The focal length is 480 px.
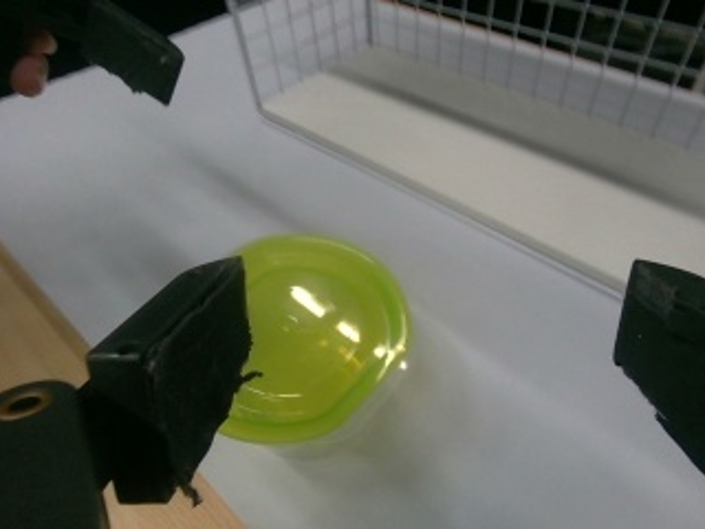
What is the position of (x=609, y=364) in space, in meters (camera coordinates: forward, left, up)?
(0.249, -0.138, -0.054)

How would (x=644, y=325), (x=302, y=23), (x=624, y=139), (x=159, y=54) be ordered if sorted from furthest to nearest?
1. (x=302, y=23)
2. (x=624, y=139)
3. (x=159, y=54)
4. (x=644, y=325)

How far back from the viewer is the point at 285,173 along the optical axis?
1.260 ft

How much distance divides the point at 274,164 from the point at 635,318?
0.342 meters

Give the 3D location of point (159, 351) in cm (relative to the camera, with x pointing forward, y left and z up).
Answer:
(6.5, 2.5, -1.2)

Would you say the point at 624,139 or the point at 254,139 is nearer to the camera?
the point at 624,139

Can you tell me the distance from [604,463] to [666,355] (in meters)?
0.173

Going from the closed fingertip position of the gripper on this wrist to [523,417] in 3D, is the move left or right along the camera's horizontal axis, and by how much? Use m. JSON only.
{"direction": "right", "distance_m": 0.069}

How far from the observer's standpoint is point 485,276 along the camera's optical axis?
297mm

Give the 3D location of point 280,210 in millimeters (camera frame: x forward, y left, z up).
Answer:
(354, 52, 39)

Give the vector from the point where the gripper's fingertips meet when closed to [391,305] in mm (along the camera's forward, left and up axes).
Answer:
(100, -1, -12)

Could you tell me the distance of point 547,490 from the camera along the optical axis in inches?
8.33

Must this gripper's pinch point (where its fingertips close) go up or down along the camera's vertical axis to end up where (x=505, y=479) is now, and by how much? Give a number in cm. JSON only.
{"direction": "down", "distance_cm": 9.3}

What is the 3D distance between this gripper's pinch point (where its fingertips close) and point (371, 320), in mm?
101

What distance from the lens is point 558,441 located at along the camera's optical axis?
225 mm

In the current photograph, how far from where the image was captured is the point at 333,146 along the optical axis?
1.285ft

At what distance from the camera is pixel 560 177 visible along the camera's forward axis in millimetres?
333

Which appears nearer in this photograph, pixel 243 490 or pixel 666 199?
pixel 243 490

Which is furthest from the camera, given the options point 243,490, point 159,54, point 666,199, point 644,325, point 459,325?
point 666,199

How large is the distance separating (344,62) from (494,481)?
40.1 centimetres

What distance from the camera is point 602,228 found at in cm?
29.8

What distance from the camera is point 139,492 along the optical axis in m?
0.070

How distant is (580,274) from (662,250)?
0.052 meters

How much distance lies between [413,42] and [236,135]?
8.83 inches

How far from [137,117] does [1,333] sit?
23.0cm

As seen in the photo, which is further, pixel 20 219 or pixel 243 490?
pixel 20 219

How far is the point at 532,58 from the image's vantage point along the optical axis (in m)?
0.471
